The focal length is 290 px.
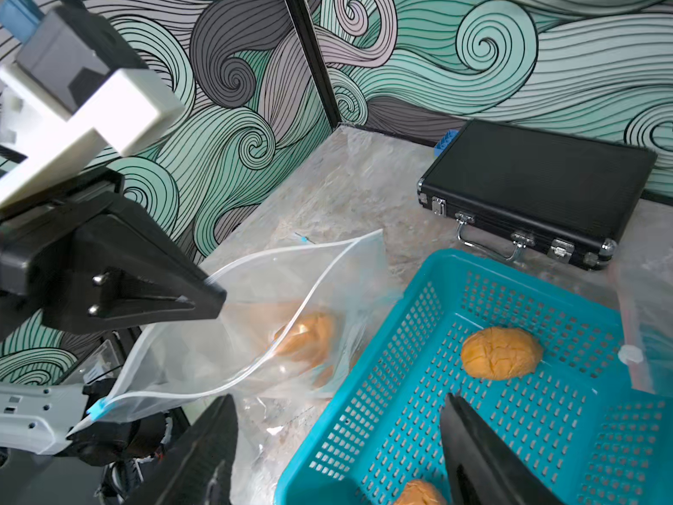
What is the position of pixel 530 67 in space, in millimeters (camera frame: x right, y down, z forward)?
(323, -287, 470)

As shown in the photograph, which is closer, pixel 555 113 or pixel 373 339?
pixel 373 339

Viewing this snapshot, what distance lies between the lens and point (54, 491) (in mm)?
486

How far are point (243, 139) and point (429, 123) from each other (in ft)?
1.529

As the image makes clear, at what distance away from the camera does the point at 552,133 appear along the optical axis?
51.2 centimetres

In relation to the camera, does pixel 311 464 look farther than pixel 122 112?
Yes

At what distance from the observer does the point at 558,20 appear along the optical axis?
411 millimetres

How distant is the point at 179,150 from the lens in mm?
649

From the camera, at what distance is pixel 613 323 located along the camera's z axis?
292mm

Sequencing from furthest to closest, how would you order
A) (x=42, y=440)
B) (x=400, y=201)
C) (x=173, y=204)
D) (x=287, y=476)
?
1. (x=173, y=204)
2. (x=400, y=201)
3. (x=42, y=440)
4. (x=287, y=476)

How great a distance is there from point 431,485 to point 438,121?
25.02 inches

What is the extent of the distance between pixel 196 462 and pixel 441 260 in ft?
1.246

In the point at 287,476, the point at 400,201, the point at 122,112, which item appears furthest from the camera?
the point at 400,201

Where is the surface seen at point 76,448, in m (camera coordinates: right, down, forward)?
(-0.327, 0.230, 0.370)

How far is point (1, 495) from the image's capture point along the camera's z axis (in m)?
0.511

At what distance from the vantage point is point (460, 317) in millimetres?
447

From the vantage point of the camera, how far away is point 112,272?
16.1 centimetres

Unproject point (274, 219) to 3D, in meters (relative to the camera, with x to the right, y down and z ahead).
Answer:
(-0.150, -0.076, 0.707)

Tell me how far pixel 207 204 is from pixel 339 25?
512 millimetres

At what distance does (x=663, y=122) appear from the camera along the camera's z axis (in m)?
0.401

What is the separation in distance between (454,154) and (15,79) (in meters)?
0.580

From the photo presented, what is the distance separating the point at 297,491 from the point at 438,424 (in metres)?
0.303

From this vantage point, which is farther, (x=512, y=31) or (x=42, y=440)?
(x=512, y=31)
